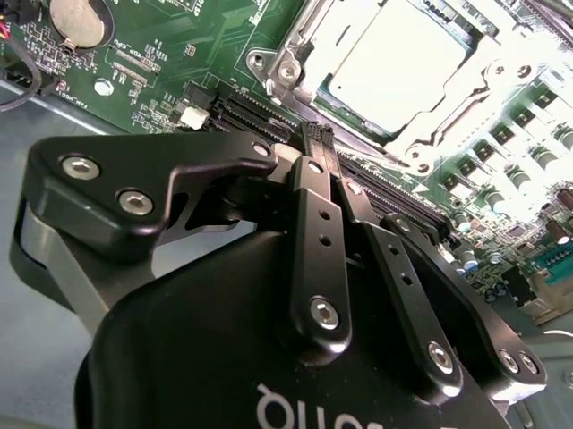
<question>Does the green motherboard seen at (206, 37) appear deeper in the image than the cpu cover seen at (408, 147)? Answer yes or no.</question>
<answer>No</answer>
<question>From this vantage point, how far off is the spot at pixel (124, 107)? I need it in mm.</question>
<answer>Close to 161 millimetres.</answer>
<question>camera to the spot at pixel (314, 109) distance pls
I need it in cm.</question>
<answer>It's 15.5 centimetres away.</answer>
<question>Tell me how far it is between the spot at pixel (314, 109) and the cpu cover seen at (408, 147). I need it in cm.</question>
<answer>About 4.7 centimetres.</answer>
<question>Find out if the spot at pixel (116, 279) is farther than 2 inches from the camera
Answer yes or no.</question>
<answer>Yes</answer>
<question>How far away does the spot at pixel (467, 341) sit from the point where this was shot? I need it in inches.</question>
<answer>Estimated at 3.8 inches.</answer>
